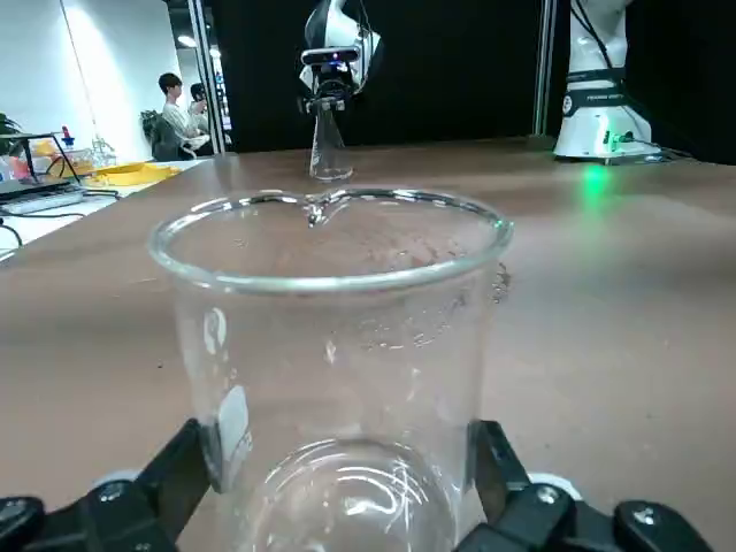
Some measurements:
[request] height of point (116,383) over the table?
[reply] About 0 mm
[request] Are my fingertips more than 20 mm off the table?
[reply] Yes
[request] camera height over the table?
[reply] About 151 mm
